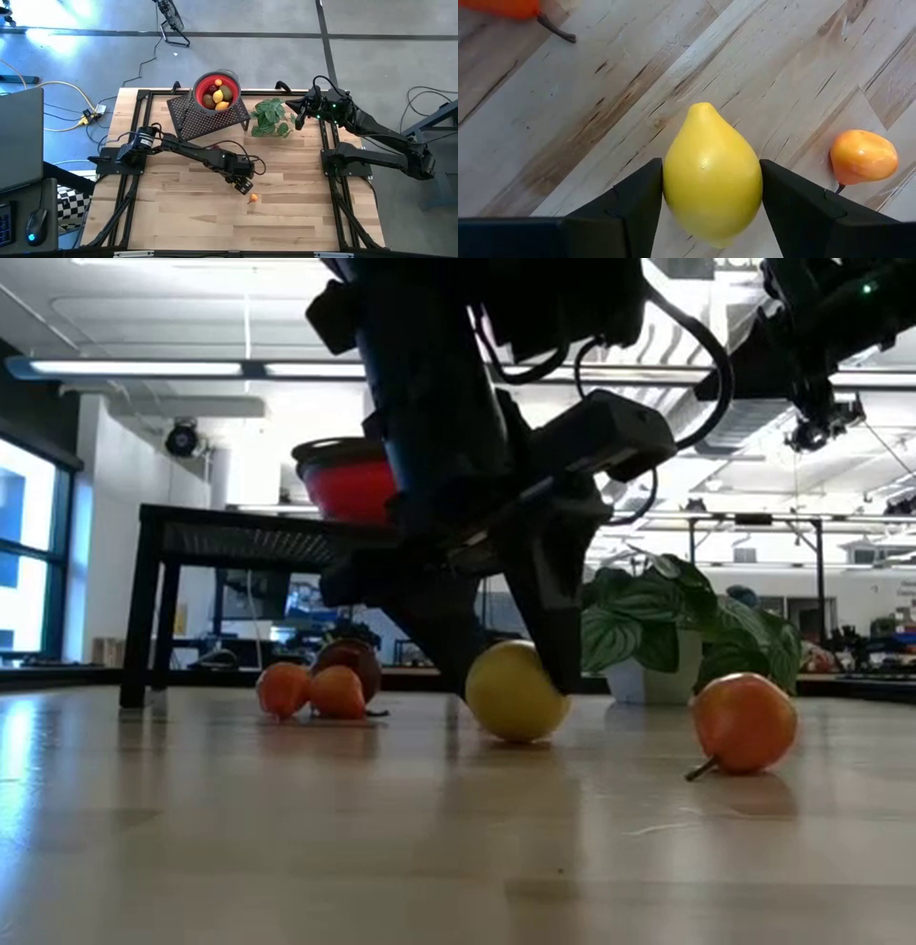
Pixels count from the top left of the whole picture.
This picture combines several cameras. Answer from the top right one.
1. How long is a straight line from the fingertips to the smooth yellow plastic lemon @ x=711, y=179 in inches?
1.0
